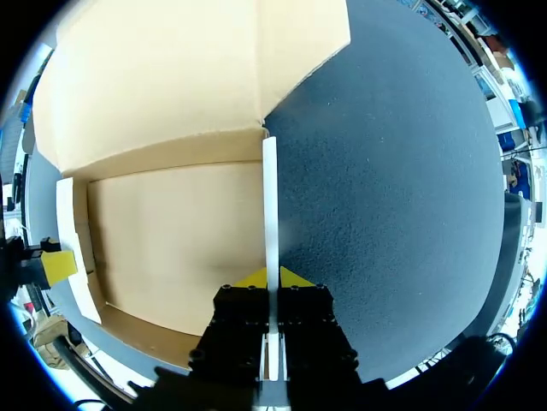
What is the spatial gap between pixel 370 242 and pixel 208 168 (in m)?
0.12

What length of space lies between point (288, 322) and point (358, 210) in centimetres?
8.3

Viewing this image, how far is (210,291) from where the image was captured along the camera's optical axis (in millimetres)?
114

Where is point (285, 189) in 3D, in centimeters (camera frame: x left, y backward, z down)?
(-0.6, -11.0, -1.0)

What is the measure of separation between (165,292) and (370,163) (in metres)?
0.18

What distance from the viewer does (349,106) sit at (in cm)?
10.9

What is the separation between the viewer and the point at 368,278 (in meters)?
0.11

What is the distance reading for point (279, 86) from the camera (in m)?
0.11

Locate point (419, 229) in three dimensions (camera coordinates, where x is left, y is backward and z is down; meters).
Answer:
(-0.118, -0.112, 0.019)

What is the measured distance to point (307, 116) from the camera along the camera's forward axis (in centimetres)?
10.9

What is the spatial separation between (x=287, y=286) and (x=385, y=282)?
0.09 meters

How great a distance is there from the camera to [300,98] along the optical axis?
109 millimetres

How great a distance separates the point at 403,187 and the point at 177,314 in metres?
0.21

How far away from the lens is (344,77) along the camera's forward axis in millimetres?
109

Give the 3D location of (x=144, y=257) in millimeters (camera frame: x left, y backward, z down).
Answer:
(105, -113, 41)

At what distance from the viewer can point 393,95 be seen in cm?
10.9

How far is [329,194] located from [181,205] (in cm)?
10.1

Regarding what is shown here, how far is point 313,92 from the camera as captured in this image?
0.11m
